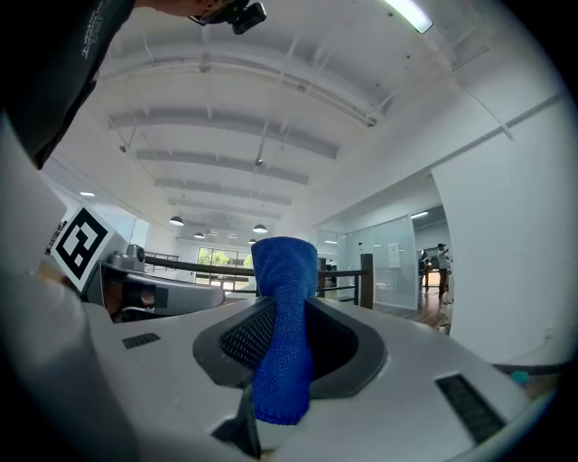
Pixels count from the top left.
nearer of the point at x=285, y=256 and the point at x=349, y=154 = The point at x=285, y=256
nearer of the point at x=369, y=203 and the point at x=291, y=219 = The point at x=369, y=203
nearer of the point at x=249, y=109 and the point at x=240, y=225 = The point at x=249, y=109
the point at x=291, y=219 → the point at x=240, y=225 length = 2.67 metres
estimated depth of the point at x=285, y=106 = 1.84 metres
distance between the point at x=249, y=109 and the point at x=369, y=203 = 2.73 metres
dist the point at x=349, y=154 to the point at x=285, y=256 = 3.01 metres
